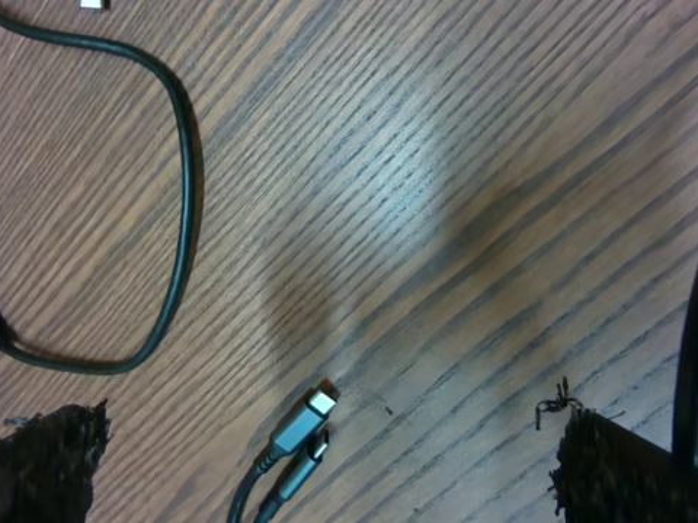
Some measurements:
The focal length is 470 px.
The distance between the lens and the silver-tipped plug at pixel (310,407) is 6.6 in.
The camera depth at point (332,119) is 6.1 in.
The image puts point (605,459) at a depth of 3.3 in.
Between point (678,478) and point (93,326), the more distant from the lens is point (93,326).
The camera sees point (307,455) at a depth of 6.7 in.
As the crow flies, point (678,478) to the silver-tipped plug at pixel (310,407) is 4.7 in.
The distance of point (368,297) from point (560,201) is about 2.6 in.
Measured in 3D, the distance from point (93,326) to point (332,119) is 5.1 in.
